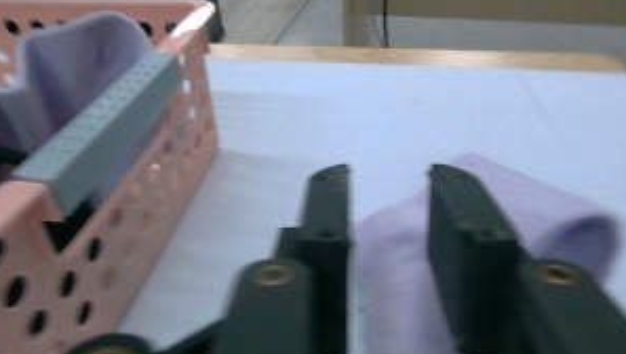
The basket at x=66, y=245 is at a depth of 15.3 centimeters.
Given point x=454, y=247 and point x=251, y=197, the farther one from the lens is point x=251, y=197.
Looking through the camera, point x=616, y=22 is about 133.8 centimeters away.
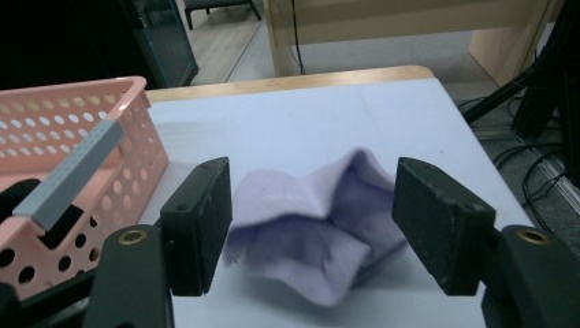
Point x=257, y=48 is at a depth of 245.9 centimeters.
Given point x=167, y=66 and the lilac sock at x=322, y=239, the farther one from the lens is point x=167, y=66.
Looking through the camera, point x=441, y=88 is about 31.8 centimeters away.
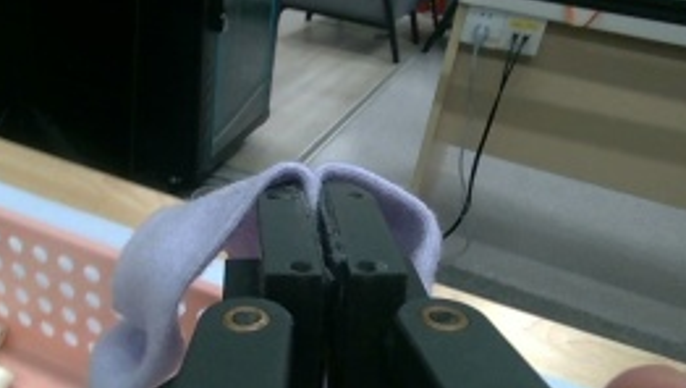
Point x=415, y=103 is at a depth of 274.9 centimeters.
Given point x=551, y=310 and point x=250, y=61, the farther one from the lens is point x=250, y=61.
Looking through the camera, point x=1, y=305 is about 27.6 centimeters away.
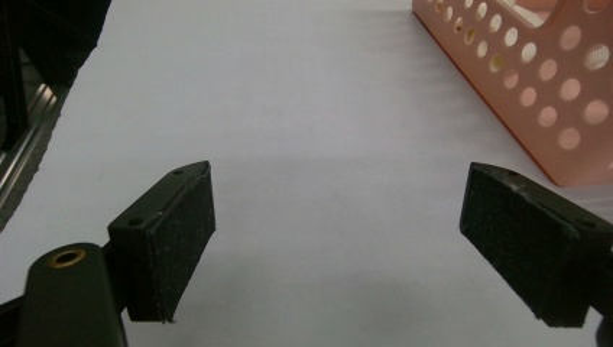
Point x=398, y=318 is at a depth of 11.1 centimeters.
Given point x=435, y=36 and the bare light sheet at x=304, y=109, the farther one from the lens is point x=435, y=36.
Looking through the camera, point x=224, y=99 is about 17.6 centimeters away.
